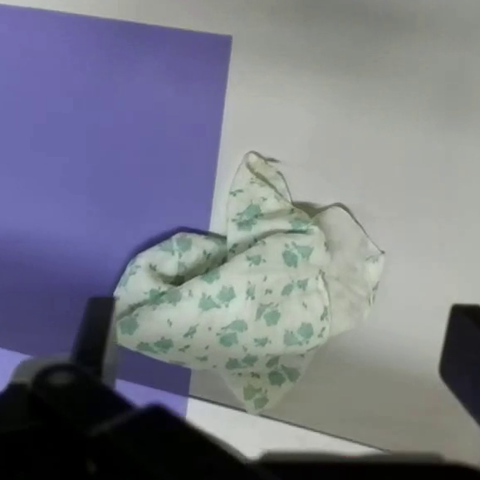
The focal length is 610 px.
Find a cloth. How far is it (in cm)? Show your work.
Pixel: (237, 301)
Opposite edges: (172, 362), (335, 206)
Size in the image = √((335 - 172)² + (362 - 206)²) = 226 px
True size ≈ 17.6 cm
Distance = focal length · true size / size in the image = 610 · 17.6 / 226 = 47.5 cm
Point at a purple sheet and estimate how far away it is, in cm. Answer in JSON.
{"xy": [35, 115], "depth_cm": 42.6}
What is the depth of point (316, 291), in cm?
47.2
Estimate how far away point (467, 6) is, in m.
0.445
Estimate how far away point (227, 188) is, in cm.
46.3
